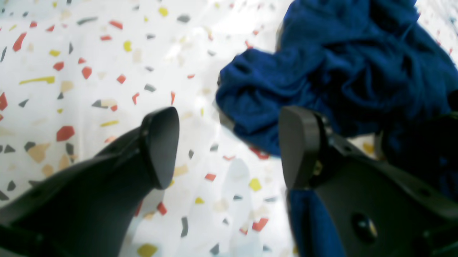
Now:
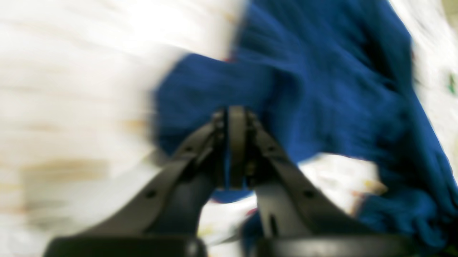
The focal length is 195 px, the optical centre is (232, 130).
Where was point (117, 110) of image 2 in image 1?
[201, 79]
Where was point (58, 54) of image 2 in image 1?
[172, 46]
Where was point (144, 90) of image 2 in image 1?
[218, 68]
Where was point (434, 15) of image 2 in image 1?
out of view
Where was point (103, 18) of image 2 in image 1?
[197, 27]
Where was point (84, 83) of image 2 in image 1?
[183, 62]
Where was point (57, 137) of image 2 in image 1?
[165, 93]
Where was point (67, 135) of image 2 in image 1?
[170, 92]
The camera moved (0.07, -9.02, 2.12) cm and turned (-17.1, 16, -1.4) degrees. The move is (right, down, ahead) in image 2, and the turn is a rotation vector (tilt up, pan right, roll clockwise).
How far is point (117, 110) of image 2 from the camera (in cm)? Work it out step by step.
Match in image 1: (201, 79)
Lens distortion: small
Without the rotation = (201, 79) rotated by (17.1, -16, 1.4) degrees = (133, -2)
Parallax in y = -2 - 110 = -112 px
Pixels from centre = -2 - 130 = -132 px
Depth = (focal length * move down - pixels from centre * move ahead) / parallax = (195 * (-9.02) - (-132) * 2.12) / (-112) = (-1758.9 - (-279.84)) / (-112) = -1479.06 / (-112) = 13.2 cm
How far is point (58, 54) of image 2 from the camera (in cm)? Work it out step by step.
Match in image 1: (172, 46)
Lens distortion: small
Without the rotation = (172, 46) rotated by (17.1, -16, 1.4) degrees = (85, -62)
Parallax in y = -62 - 54 = -116 px
Pixels from centre = -62 - 130 = -192 px
Depth = (focal length * move down - pixels from centre * move ahead) / parallax = (195 * (-9.02) - (-192) * 2.12) / (-116) = (-1758.9 - (-407.04)) / (-116) = -1351.86 / (-116) = 11.7 cm
